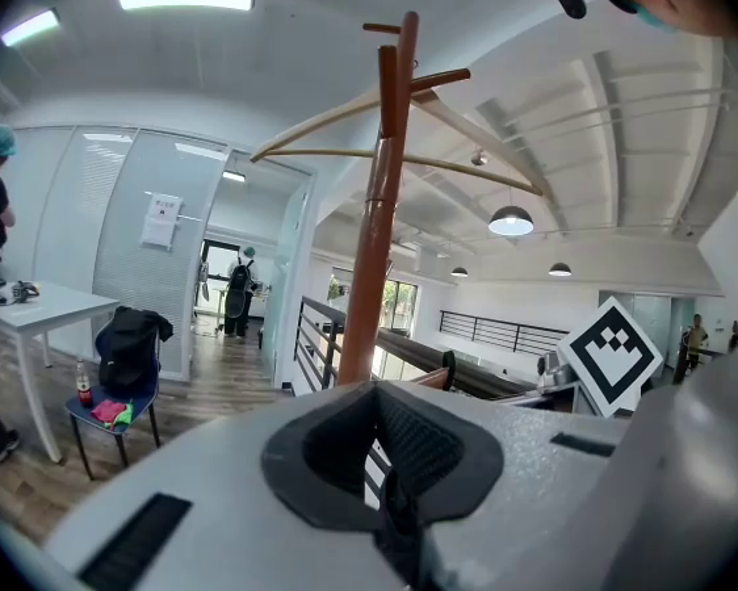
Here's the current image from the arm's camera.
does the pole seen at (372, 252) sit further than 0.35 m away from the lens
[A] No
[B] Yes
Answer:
[A]
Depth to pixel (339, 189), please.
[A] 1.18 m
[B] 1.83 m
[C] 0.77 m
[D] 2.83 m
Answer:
[B]
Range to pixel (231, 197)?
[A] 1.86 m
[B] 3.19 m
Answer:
[B]
